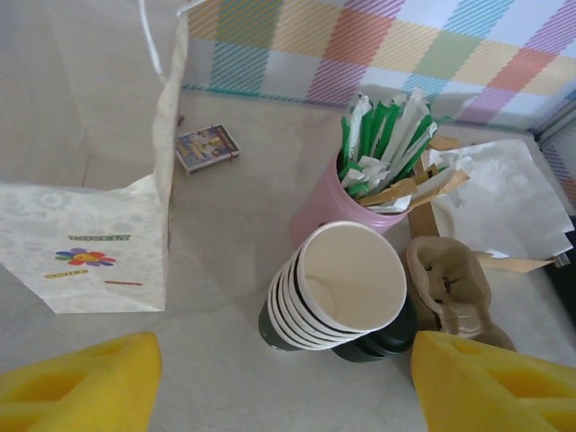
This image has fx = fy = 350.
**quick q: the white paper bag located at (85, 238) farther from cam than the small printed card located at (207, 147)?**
No

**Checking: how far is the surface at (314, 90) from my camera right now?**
About 0.642m

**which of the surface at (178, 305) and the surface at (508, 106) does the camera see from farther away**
The surface at (508, 106)

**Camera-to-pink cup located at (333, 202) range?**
About 0.380m

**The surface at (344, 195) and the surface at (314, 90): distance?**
About 0.350m

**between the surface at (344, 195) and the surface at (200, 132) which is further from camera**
The surface at (200, 132)

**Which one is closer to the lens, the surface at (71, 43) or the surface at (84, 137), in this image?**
The surface at (71, 43)

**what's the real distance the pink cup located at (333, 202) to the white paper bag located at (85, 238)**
About 0.239m

